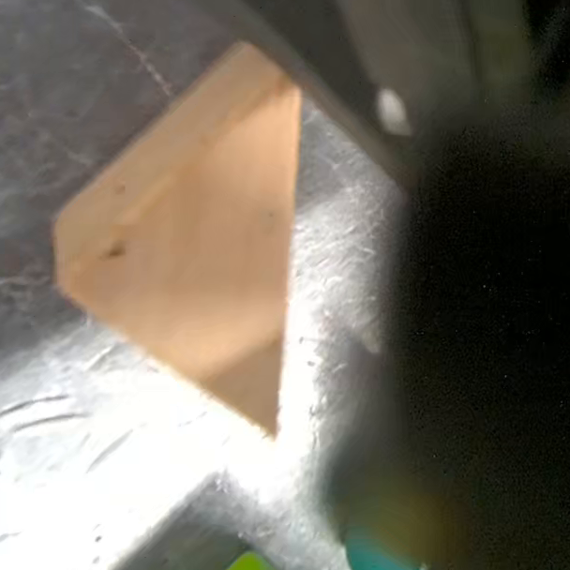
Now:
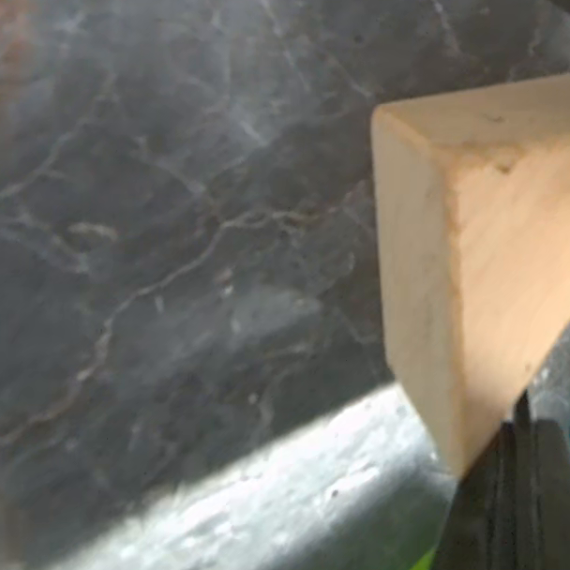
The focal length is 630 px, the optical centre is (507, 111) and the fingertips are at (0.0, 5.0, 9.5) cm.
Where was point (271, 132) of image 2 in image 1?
out of view
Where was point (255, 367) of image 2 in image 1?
out of view
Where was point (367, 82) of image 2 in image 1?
[87, 151]
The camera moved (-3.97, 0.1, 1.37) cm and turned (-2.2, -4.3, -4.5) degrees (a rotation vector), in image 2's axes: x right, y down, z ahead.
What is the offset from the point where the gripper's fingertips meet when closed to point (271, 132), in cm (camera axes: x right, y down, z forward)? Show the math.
In image 1: out of view, so can't triangulate
Estimated depth ≈ 8.7 cm
Right of the camera = (x - centre x) × depth / focal length = (271 - 507) × 8.7 / 630 = -3.3 cm
Down from the camera = (y - centre y) × depth / focal length = (132 - 111) × 8.7 / 630 = 0.3 cm
Offset = (right, down, depth) - fingertips = (-3.3, 0.3, 8.7) - (0.0, 5.0, 9.5) = (-3.3, -4.7, -0.8) cm
Between the fingers? no
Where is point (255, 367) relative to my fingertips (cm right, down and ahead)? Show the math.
In image 1: out of view, so can't triangulate
Estimated depth ≈ 9.3 cm
Right of the camera ≈ -3.7 cm
Down from the camera ≈ 3.5 cm
Offset = (right, down, depth) - fingertips = (-3.7, 3.5, 9.3) - (0.0, 5.0, 9.5) = (-3.7, -1.5, -0.2) cm
Between the fingers? maybe
